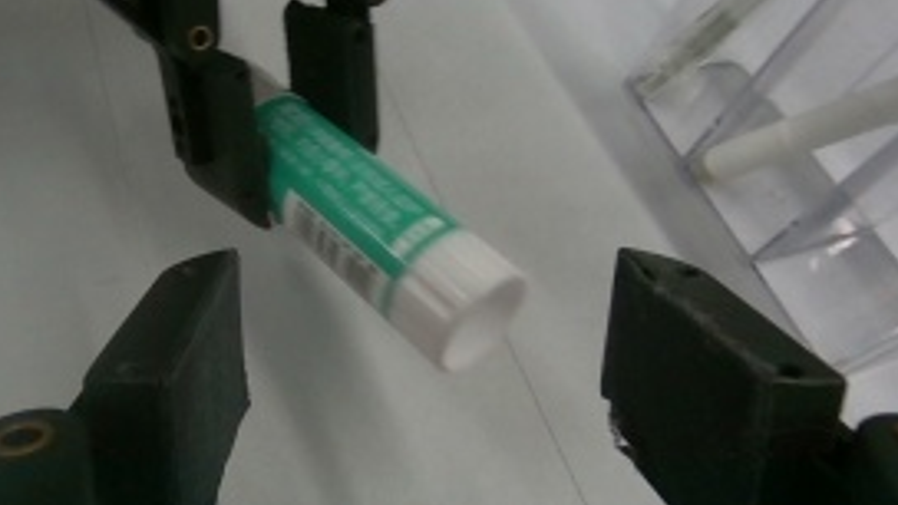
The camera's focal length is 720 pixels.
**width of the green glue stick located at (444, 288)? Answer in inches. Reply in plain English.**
Edge to edge, the green glue stick located at (444, 288) spans 1 in.

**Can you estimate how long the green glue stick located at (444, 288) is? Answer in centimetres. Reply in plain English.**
The longest side of the green glue stick located at (444, 288) is approximately 6 cm.

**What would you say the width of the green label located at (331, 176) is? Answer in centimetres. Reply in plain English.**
The breadth of the green label located at (331, 176) is about 2 cm.

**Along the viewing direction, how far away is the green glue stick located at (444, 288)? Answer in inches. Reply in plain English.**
The estimated depth of the green glue stick located at (444, 288) from the camera is 5 in.

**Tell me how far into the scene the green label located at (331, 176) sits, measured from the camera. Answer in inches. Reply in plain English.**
The depth of the green label located at (331, 176) is 6 in.

